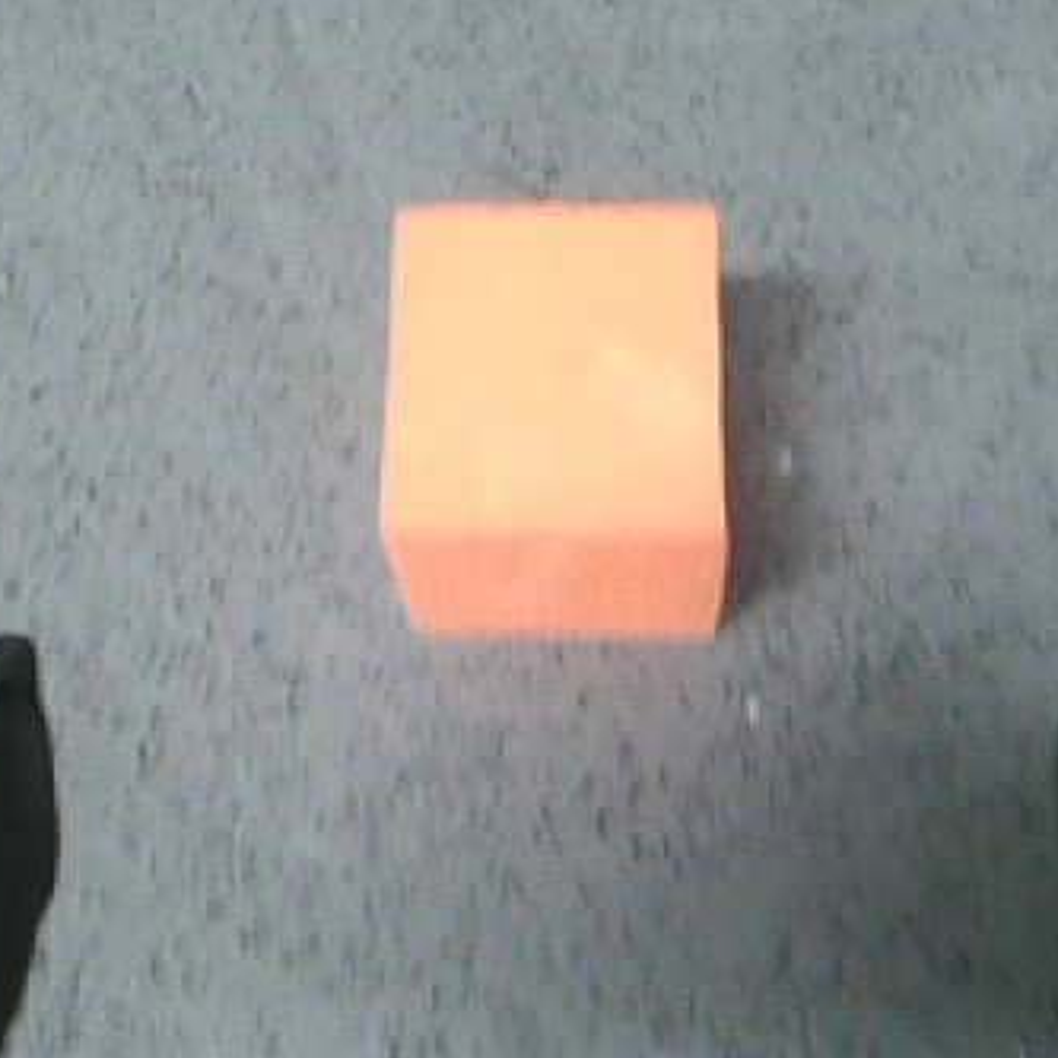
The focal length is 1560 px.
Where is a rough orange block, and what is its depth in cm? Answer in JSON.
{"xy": [551, 366], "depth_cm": 27.6}
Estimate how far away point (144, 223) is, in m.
0.365
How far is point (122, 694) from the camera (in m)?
0.312
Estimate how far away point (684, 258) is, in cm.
28.6
